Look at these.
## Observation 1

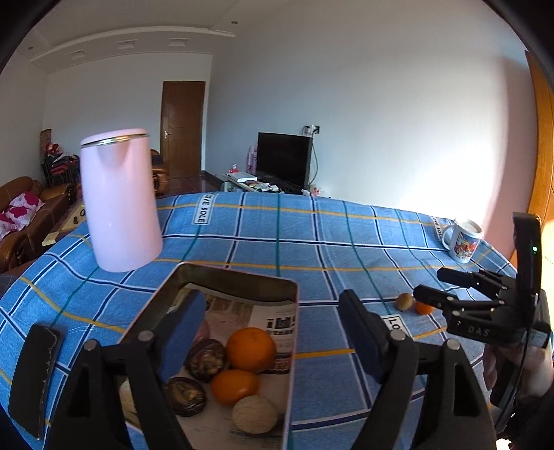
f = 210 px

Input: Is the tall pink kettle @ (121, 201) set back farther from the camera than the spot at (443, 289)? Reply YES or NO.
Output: NO
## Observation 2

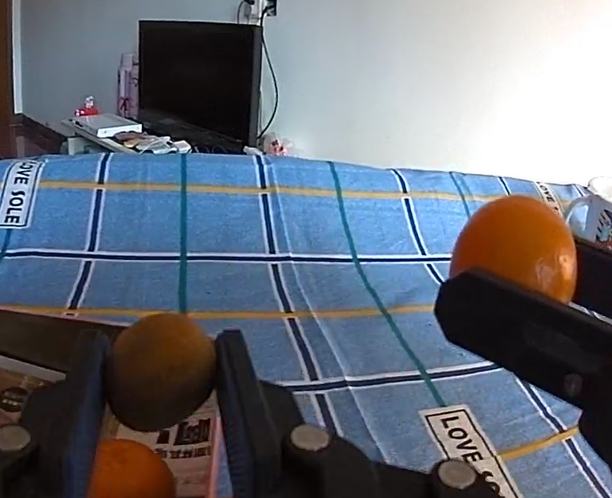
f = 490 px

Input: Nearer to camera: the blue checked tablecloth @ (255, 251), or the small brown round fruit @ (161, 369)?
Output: small brown round fruit
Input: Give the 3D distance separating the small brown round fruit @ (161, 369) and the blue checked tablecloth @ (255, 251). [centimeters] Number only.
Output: 32.4
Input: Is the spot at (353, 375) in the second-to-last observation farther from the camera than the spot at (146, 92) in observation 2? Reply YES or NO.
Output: NO
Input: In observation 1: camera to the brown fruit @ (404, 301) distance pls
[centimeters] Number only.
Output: 24.9
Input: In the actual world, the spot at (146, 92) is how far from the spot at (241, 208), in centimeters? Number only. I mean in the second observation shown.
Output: 185.6
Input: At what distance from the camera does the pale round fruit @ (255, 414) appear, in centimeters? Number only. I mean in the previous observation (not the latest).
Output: 11.2
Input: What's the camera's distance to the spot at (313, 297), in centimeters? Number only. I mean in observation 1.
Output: 27.5
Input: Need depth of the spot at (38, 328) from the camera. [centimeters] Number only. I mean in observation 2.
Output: 23.3
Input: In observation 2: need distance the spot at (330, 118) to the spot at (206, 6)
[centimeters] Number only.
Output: 81.0
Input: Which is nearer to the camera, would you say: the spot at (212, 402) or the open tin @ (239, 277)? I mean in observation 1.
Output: spot at (212, 402)
